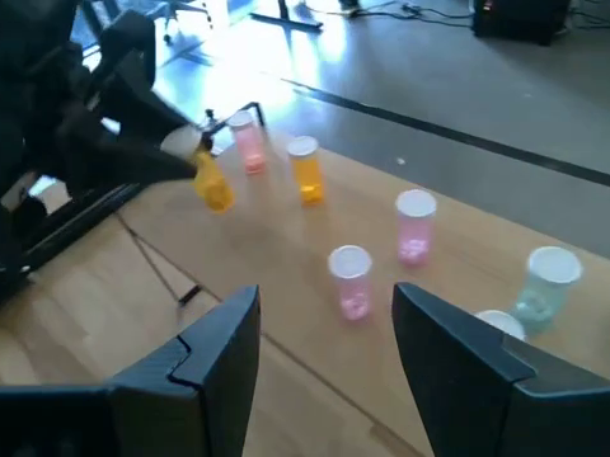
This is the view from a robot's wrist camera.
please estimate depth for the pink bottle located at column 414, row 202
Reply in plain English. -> The range from the camera to the pink bottle located at column 414, row 202 is 28.9 centimeters.
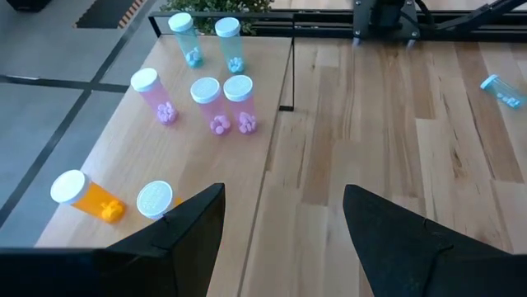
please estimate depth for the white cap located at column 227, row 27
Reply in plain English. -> The range from the camera to the white cap located at column 227, row 27 is 28.3 centimeters.
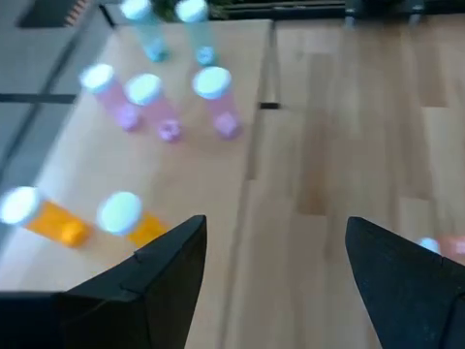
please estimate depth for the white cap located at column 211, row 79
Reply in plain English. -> The range from the camera to the white cap located at column 211, row 79 is 24.8 centimeters.
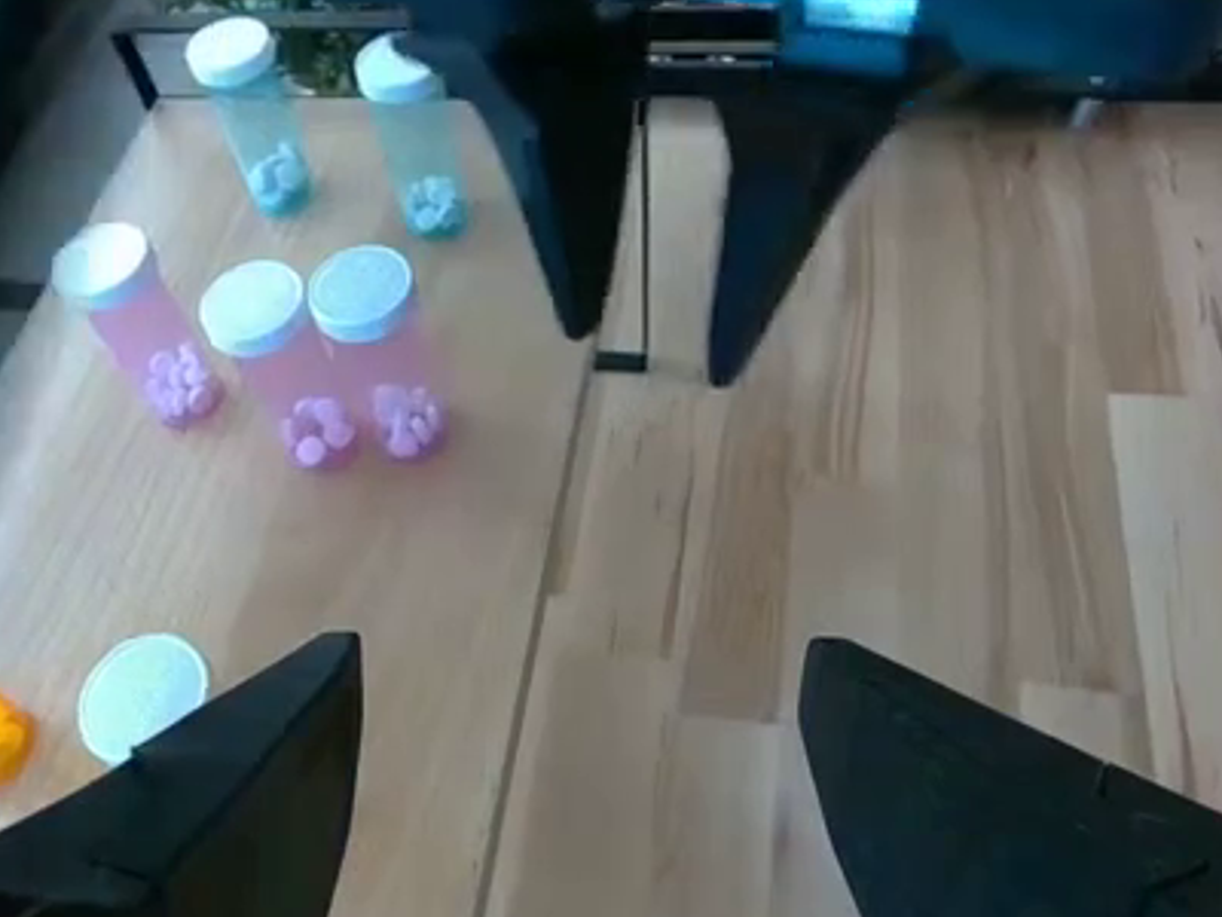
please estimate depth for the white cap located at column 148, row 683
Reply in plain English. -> The range from the camera to the white cap located at column 148, row 683 is 19.2 centimeters.
